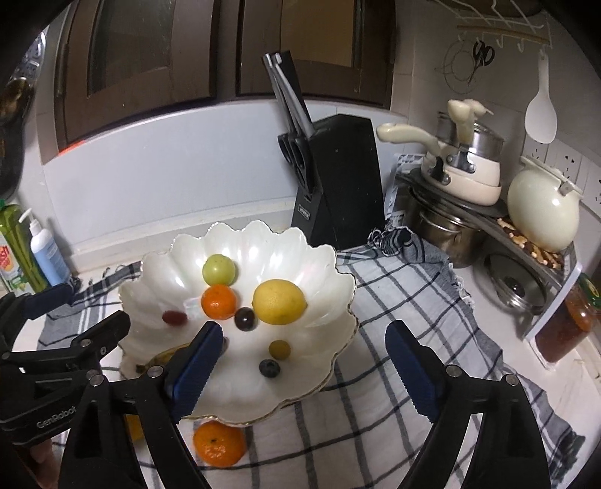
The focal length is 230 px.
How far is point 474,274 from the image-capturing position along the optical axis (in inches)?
15.00

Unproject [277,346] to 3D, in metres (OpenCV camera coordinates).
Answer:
(-0.029, 0.093, 0.235)

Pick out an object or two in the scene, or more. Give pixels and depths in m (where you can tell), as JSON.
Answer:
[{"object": "jar", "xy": [563, 327]}, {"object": "cream kettle", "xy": [540, 214]}, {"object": "checked cloth", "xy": [412, 301], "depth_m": 0.323}, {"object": "white scalloped bowl", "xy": [301, 245], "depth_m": 0.326}]

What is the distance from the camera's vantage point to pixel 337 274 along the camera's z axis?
0.911 ft

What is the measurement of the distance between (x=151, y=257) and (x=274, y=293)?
0.188 m

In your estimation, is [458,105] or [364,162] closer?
[458,105]

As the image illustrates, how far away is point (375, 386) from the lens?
0.725ft

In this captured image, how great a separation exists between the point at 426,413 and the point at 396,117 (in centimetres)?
54.1

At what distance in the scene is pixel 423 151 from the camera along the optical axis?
1.408 feet

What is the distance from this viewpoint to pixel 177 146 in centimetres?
31.1

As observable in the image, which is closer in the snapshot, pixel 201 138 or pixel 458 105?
pixel 458 105

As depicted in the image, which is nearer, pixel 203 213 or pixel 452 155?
pixel 452 155

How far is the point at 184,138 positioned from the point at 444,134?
0.454 meters

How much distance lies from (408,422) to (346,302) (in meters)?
0.155

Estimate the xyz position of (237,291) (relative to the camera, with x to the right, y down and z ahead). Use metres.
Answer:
(-0.093, 0.046, 0.317)

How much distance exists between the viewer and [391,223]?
415 mm

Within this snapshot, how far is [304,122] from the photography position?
26.1 cm

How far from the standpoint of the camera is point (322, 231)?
372 millimetres
